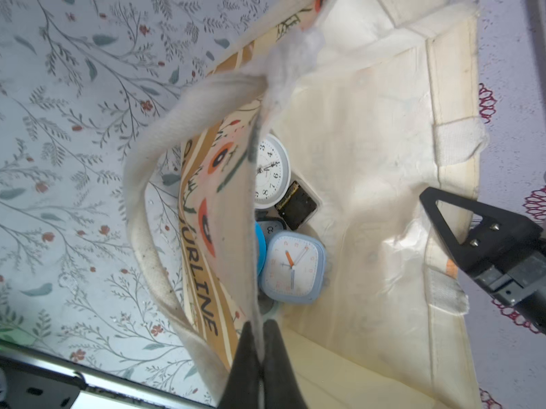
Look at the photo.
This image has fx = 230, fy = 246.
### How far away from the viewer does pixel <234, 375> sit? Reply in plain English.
From the viewpoint of this photo, pixel <234, 375> is 6.6cm away.

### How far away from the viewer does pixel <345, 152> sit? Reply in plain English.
From the viewpoint of this photo, pixel <345, 152> is 32.1cm away.

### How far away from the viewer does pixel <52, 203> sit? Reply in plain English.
From the viewpoint of this photo, pixel <52, 203> is 27.2cm away.

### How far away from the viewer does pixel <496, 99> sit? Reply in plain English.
From the viewpoint of this photo, pixel <496, 99> is 51.0cm away.

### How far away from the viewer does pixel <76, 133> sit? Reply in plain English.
From the viewpoint of this photo, pixel <76, 133> is 28.6cm away.

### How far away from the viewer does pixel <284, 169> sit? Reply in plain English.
From the viewpoint of this photo, pixel <284, 169> is 34.4cm away.

